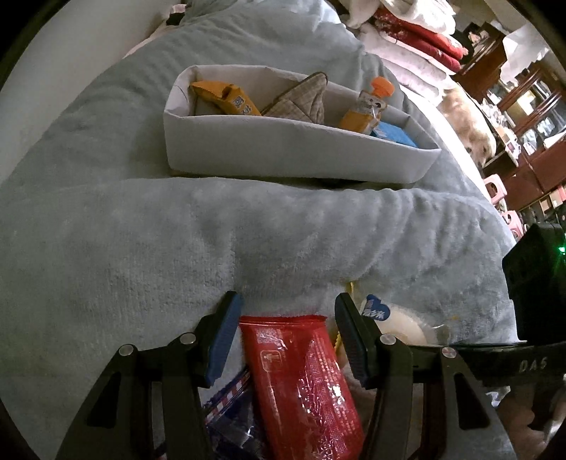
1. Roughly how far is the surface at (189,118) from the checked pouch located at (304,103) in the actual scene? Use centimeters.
14.5
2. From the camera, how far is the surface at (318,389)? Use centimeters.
9.3
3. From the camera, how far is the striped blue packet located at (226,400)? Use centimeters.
8.6
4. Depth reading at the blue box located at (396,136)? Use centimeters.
25.2
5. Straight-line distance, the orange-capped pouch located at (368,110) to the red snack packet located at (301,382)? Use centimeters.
29.3
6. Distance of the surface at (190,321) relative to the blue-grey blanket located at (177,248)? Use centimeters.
3.4
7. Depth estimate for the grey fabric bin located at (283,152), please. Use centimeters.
17.7
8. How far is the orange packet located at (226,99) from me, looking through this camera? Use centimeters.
15.9
